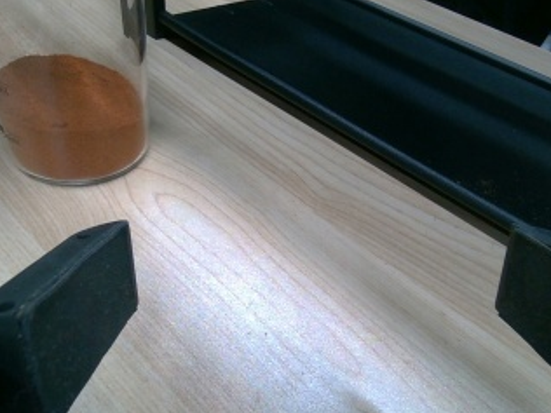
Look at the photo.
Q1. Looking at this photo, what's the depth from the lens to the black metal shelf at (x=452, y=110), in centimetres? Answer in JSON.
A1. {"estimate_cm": 33.3}

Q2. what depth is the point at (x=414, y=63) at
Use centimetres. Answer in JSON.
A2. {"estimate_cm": 39.1}

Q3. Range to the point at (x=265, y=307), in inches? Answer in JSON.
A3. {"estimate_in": 7.3}

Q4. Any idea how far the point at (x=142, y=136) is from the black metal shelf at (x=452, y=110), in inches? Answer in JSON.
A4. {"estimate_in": 10.3}

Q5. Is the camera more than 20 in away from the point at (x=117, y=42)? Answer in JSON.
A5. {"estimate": false}

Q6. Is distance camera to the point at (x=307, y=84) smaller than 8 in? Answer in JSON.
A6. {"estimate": false}

